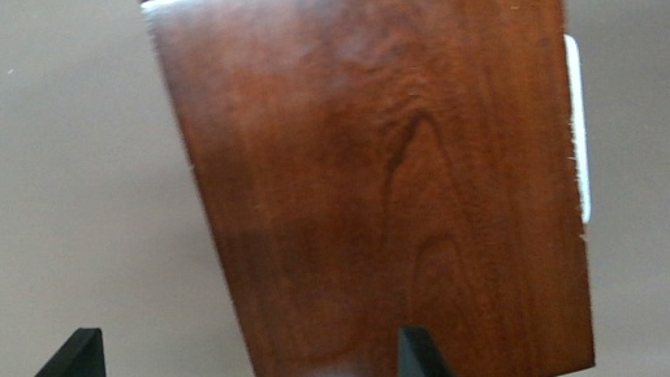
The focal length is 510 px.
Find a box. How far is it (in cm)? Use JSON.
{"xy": [388, 156], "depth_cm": 33.9}
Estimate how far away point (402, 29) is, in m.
0.32
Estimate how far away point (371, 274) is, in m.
0.36
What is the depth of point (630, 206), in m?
0.56
